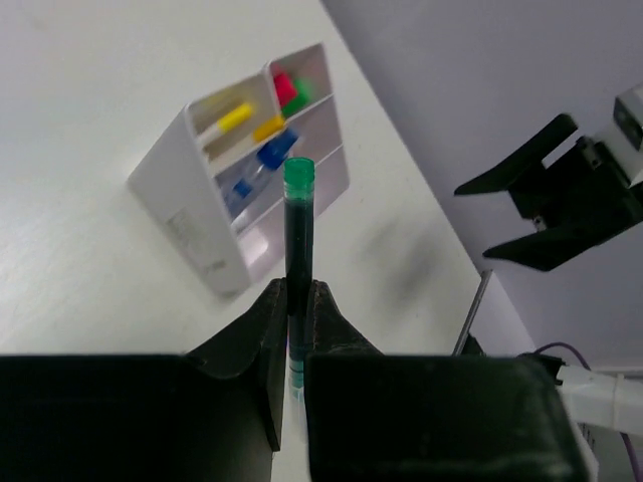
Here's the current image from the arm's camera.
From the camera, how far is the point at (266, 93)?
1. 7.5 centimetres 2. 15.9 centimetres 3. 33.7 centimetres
3
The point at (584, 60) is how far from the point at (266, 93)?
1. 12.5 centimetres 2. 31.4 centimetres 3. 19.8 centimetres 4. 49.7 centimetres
4
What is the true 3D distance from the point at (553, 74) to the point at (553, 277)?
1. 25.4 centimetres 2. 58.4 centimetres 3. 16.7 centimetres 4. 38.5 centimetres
4
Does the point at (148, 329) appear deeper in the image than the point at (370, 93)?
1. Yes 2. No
2
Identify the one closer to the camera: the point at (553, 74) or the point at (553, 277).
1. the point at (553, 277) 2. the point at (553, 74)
2
